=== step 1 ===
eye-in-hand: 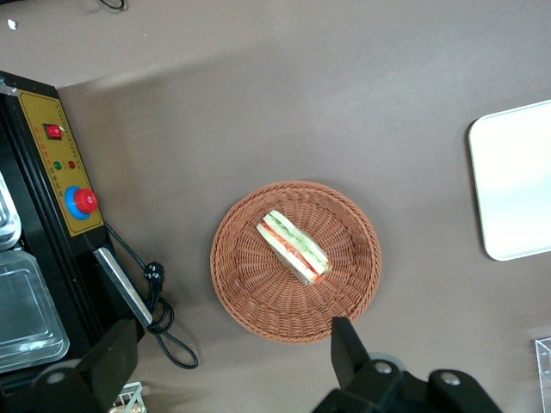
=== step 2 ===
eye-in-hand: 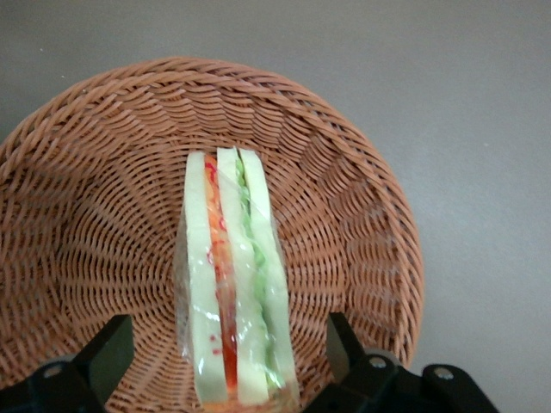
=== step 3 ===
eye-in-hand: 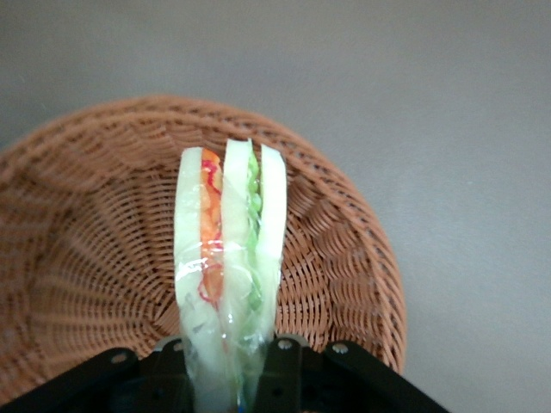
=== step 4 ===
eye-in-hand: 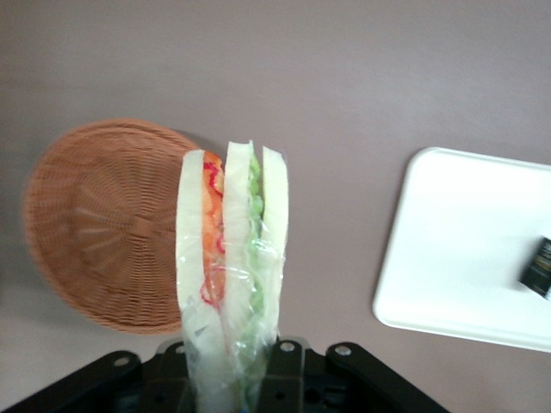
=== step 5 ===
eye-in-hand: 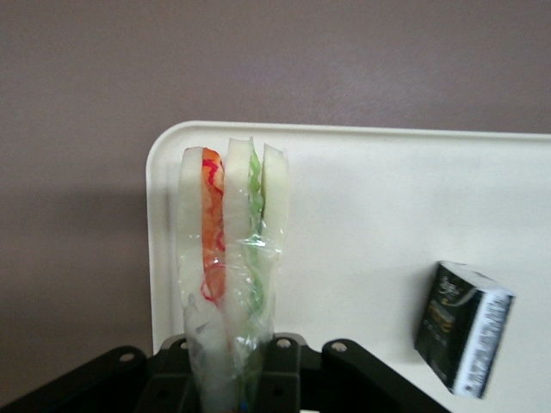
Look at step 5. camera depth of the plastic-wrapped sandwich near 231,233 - 116 mm.
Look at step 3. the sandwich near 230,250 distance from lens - 119 mm.
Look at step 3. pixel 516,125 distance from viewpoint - 260 mm.
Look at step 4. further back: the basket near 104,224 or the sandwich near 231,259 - The basket.
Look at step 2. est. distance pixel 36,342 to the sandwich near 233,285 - 171 mm.
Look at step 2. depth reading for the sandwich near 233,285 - 169 mm.
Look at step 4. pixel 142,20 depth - 417 mm.
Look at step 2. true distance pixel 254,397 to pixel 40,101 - 253 mm.
